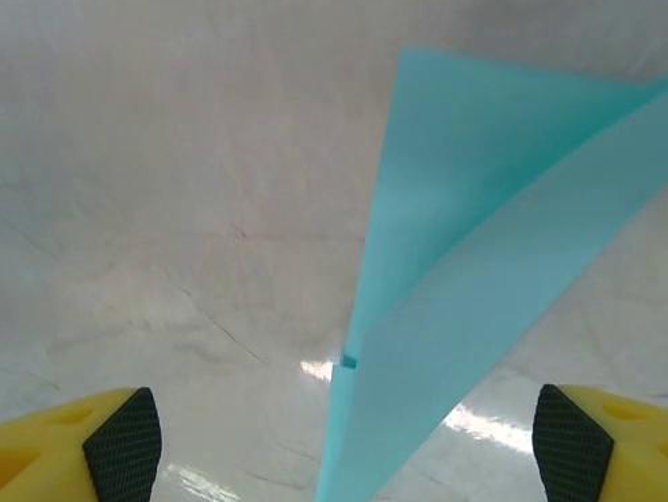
### Compute the x-y correction (tool frame, no approach) needed to point the gripper at the paper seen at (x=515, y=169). I need it in inches. Return JSON. Count right and up as positive.
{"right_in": 2.0, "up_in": 0.6}

### How far is the paper beyond where the jaws currently end, along the gripper axis? I need it in inches. Return JSON.
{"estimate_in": 3.2}

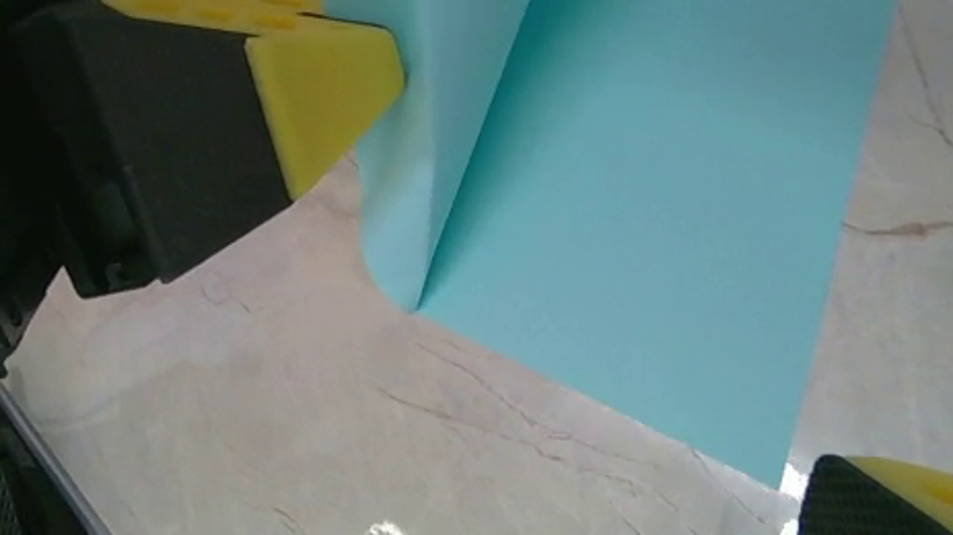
### How far is the paper seen at (x=639, y=243) beyond where the jaws currently end, along the gripper axis? I need it in inches. Return JSON.
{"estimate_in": 2.7}

